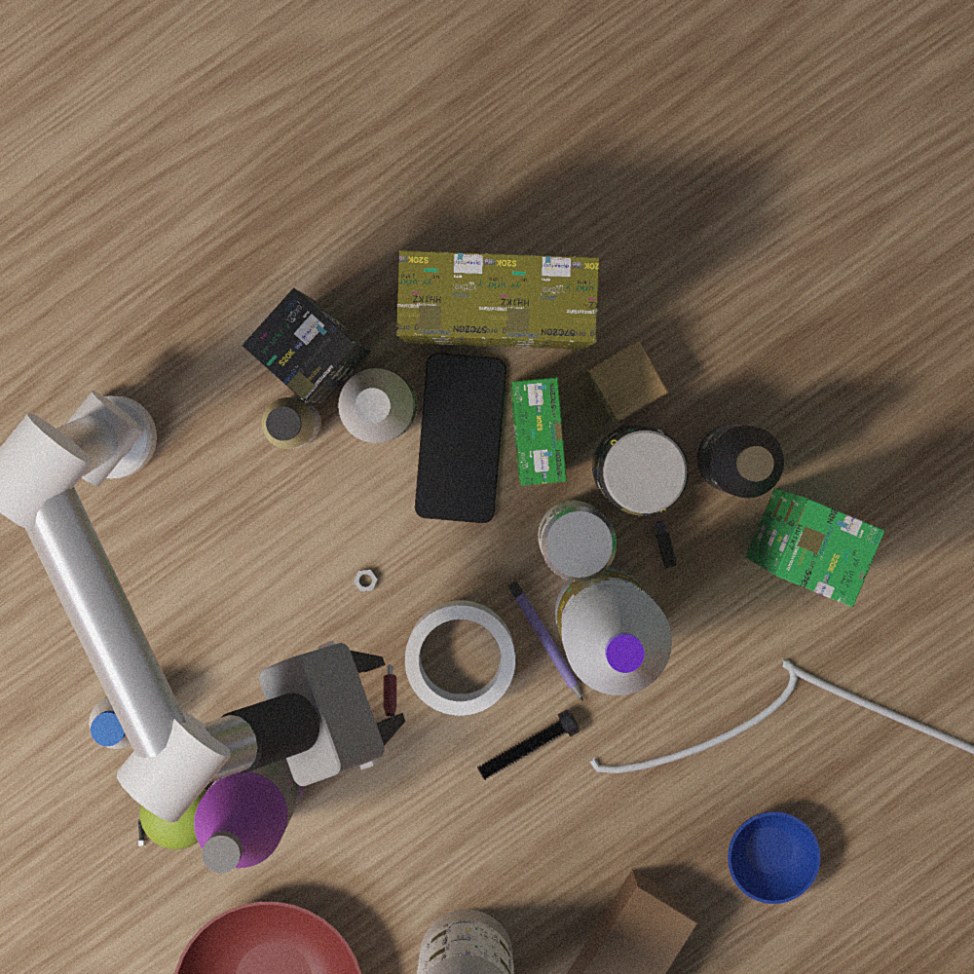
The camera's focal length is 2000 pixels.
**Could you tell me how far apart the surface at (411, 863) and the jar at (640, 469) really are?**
45 cm

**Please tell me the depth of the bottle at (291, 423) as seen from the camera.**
174 cm

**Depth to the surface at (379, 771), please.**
188 cm

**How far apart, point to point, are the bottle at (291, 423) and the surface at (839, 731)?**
59 cm

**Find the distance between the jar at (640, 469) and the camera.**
173 cm

